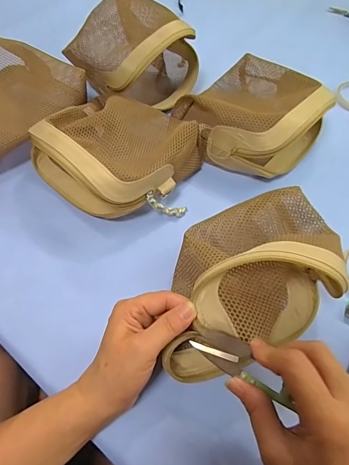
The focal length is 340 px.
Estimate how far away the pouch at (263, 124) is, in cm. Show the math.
Edges: (181, 97), (300, 160)
Physical size ≈ 19.9 cm
Size in pixels = √((300 − 181)² + (160 − 97)²) = 135 px
Depth = focal length × physical size / size in pixels = 340 × 19.9 / 135 = 50.1 cm
